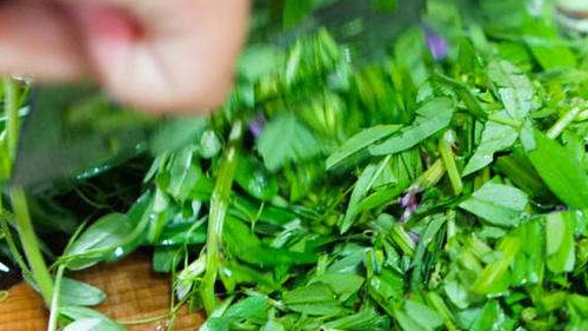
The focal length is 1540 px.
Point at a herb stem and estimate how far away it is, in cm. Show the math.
Location: (220, 214)
Opposite edges: (206, 311), (234, 120)
Apparent size = √((234 - 206)² + (311 - 120)²) = 193 px
Real size ≈ 3.7 cm
Distance = focal length × real size / apparent size = 1540 × 3.7 / 193 = 29.5 cm
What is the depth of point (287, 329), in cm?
28.8
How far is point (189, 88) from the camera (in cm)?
21.6
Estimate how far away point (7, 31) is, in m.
0.22
